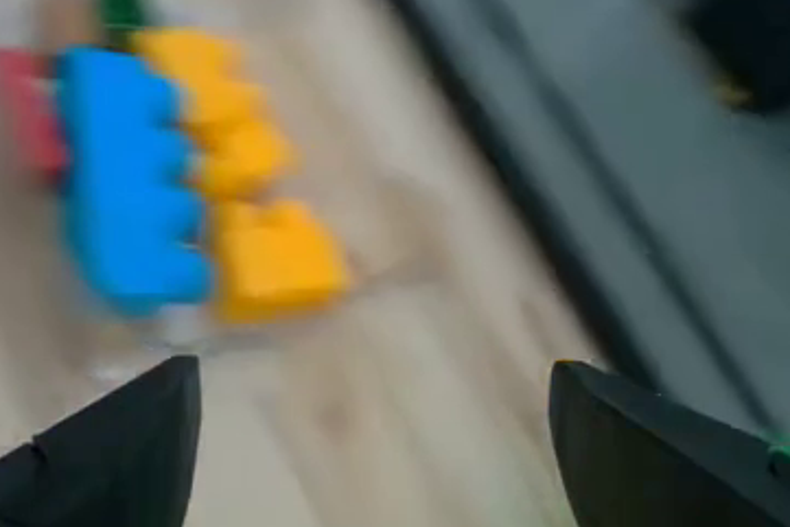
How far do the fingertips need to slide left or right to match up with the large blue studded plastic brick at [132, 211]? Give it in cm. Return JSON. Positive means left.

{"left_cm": 9.1}

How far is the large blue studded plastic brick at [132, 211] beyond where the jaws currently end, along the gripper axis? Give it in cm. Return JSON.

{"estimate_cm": 21.1}

